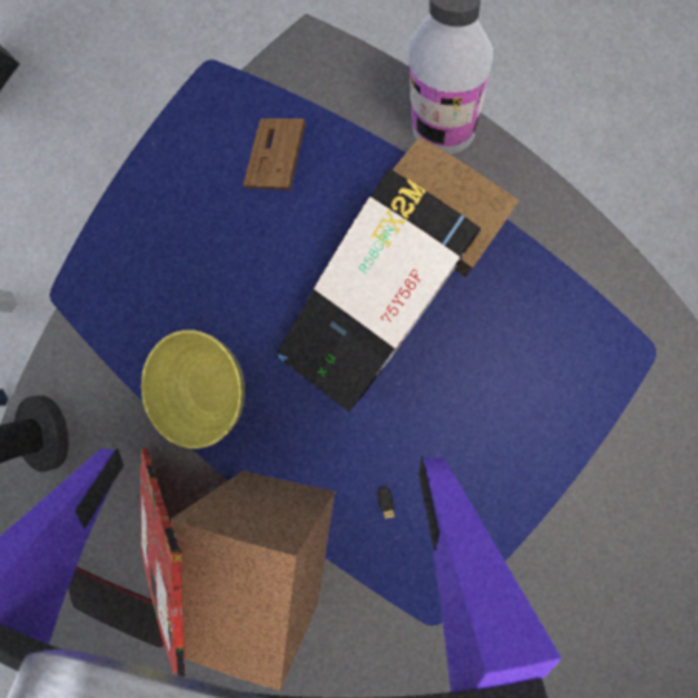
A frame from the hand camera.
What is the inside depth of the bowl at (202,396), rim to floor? approximately 0.041 m
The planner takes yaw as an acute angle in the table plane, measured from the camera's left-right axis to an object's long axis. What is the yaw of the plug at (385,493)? approximately 76°
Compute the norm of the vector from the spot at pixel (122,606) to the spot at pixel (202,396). approximately 0.291 m
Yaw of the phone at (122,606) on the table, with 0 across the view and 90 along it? approximately 5°
